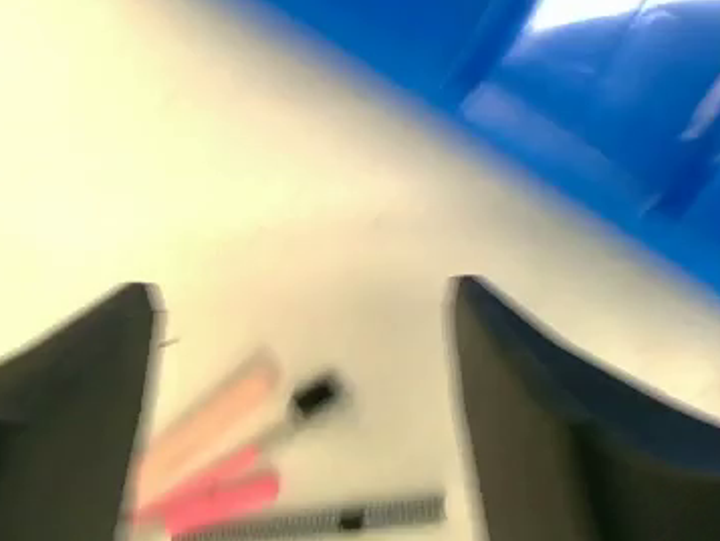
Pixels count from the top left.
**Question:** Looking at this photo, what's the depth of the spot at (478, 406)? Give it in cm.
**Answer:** Its depth is about 14 cm.

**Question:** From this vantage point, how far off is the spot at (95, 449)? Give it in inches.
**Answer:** I'd say 5 in.

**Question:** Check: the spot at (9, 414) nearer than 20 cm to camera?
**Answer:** Yep.

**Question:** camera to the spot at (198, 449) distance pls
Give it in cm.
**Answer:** Close to 36 cm.

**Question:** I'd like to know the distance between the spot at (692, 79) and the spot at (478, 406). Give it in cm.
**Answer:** My estimate is 19 cm.

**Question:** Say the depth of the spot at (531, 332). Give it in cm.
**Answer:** Estimated at 12 cm.

